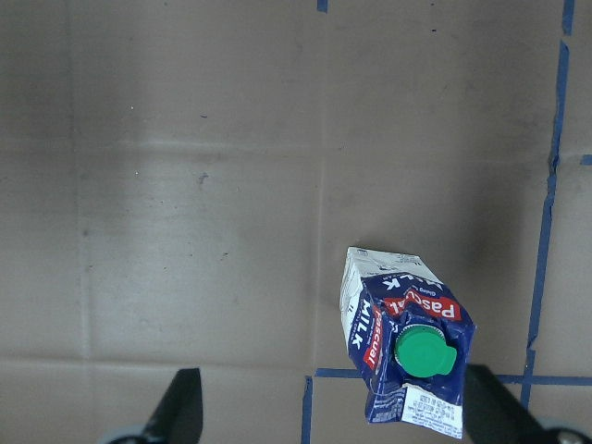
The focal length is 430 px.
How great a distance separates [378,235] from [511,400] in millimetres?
329

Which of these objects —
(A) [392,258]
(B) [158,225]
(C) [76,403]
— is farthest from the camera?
(C) [76,403]

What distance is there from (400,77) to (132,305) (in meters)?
0.366

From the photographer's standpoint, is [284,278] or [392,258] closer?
[392,258]

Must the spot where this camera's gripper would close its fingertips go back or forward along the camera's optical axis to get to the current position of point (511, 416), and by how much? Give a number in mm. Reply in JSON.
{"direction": "back", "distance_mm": 48}

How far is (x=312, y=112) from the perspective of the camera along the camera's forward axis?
428 millimetres

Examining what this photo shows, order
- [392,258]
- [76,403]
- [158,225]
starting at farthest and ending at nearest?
[76,403]
[158,225]
[392,258]

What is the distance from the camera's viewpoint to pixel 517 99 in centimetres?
42.1

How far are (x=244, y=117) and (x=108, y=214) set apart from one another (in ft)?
0.573

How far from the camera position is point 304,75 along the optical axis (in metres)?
0.423

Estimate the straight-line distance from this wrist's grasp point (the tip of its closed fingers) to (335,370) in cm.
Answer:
32.8

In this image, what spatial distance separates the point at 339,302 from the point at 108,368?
0.267 metres

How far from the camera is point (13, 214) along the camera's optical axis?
1.484ft

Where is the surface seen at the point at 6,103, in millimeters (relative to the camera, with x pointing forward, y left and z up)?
(434, 296, 122)

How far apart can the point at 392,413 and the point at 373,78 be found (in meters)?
0.302

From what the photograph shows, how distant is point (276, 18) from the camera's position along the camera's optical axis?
16.33 inches

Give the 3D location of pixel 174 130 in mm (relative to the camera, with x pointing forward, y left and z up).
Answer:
(434, 124, 94)

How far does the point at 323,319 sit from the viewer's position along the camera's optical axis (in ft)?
1.515

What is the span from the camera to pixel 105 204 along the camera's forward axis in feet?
1.470

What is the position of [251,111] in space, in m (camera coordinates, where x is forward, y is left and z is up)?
(0.429, 0.046, 0.112)

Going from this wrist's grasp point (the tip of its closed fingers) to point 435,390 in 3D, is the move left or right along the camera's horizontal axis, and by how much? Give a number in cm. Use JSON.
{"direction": "right", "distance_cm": 7.5}

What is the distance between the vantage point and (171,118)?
432mm

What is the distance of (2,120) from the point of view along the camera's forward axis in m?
0.436

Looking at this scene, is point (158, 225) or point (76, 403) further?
point (76, 403)

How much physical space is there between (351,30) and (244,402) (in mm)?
408

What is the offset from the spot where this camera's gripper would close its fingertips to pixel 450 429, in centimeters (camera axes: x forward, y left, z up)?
(10.4, -8.2, -7.0)
